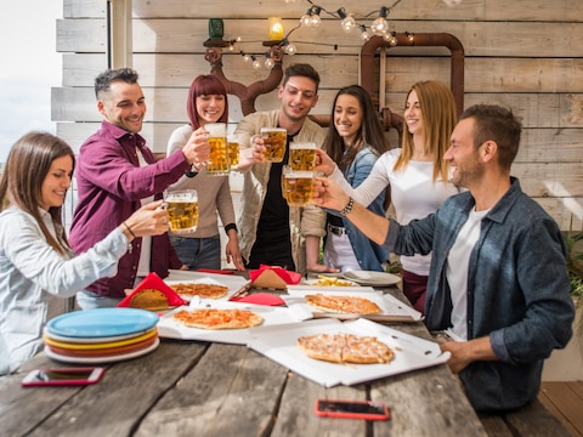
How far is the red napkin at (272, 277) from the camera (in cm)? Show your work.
Endpoints: (249, 275), (301, 279)
True size ~ 20.4 cm
Size in the image = sqrt((301 - 249)**2 + (279 - 275)**2) = 52 px
Focal length ~ 600 px
Depth = focal length * true size / size in the image = 600 * 20.4 / 52 = 235.4 cm
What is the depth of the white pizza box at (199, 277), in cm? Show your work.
Endpoints: (164, 279), (246, 285)
True size ~ 33.6 cm
Size in the image = sqrt((246 - 164)**2 + (285 - 279)**2) = 82 px
Depth = focal length * true size / size in the image = 600 * 33.6 / 82 = 245.9 cm
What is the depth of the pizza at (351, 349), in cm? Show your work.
Endpoints: (300, 348), (392, 349)
True size ~ 24.5 cm
Size in the image = sqrt((392 - 300)**2 + (349 - 348)**2) = 92 px
Depth = focal length * true size / size in the image = 600 * 24.5 / 92 = 159.8 cm
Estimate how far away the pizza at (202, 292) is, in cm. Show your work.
Endpoints: (171, 287), (228, 290)
True size ~ 21.3 cm
Size in the image = sqrt((228 - 171)**2 + (290 - 287)**2) = 57 px
Depth = focal length * true size / size in the image = 600 * 21.3 / 57 = 224.2 cm
